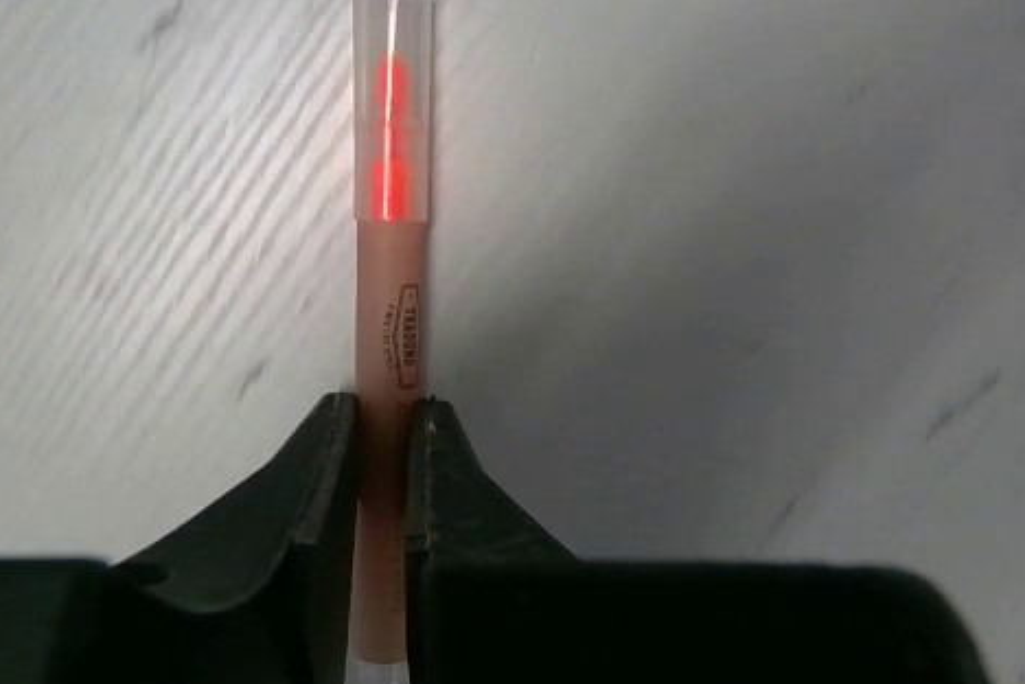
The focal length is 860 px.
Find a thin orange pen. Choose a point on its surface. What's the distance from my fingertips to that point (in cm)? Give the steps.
Where the fingertips would meet: pixel (388, 418), depth: about 14.9 cm
Thin orange pen: pixel (388, 5), depth: about 14.1 cm
Ahead = object depth - fingertip depth = 14.1 - 14.9 = -0.8 cm
Right of the fingertips: about 0.0 cm
Down from the fingertips: about -6.9 cm
Straight-line distance = sqrt(ahead^2 + right^2 + down^2) = sqrt((-0.8)^2 + 0.0^2 + (-6.9)^2) = 6.9 cm
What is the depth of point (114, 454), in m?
0.153
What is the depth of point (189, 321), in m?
0.150
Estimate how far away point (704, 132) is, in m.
0.146
